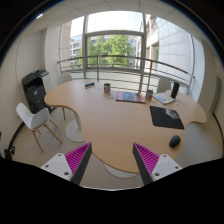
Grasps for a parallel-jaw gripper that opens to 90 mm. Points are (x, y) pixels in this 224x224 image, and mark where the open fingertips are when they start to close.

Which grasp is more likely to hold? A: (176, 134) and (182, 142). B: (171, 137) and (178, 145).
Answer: B

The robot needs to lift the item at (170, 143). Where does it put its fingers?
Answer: [[170, 137], [178, 146]]

